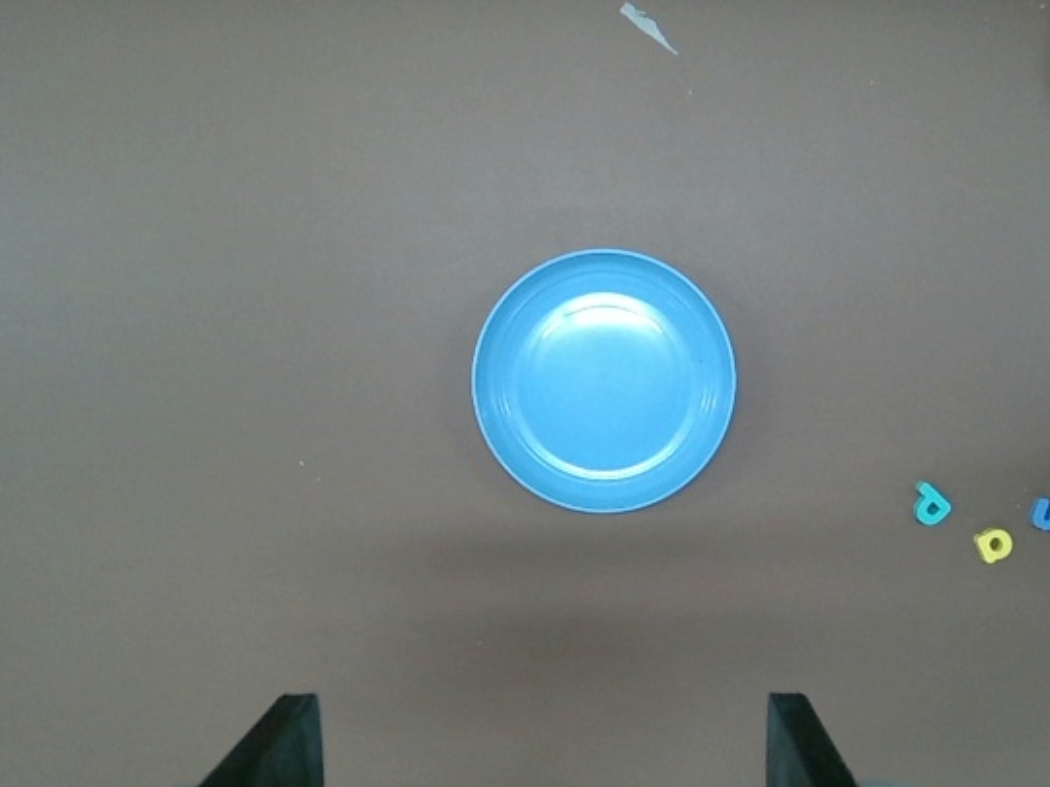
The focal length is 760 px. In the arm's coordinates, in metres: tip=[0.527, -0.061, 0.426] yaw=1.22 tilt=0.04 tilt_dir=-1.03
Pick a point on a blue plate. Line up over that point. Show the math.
Blue plate: at (602, 369)
Where the gripper would land: (596, 439)
Gap right in the picture ≈ 0.006 m
Gap up in the picture ≈ 0.053 m
Picture right, in the arm's axes = (cos(yaw), sin(yaw)) = (cos(1.22), sin(1.22)) = (0.344, 0.939)
Picture up, in the arm's axes = (-sin(yaw), cos(yaw)) = (-0.939, 0.344)
Move = gap right × picture right + gap up × picture up = 0.006 × (0.344, 0.939) + 0.053 × (-0.939, 0.344) = (-0.048, 0.024) m
Goal = tip + move = (0.527, -0.061) + (-0.048, 0.024) = (0.479, -0.037) m
Length of the move = √((-0.048)² + 0.024²) = 0.054 m
Lined up before the move (within 0.02 m)? 0.054 ≥ 0.02, so no
